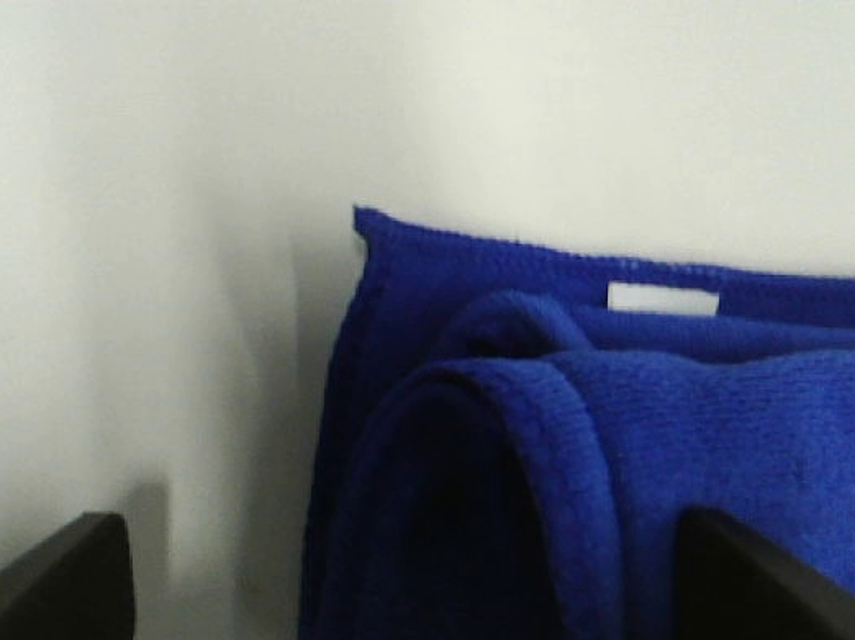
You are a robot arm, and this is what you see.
Q: Compute the lateral displacement of the small white tag from the center of the fingertips. Answer in cm.
A: 5.8 cm to the right.
Q: What forward advance puts the fingertips level with the small white tag (cm)?
A: 6.8 cm.
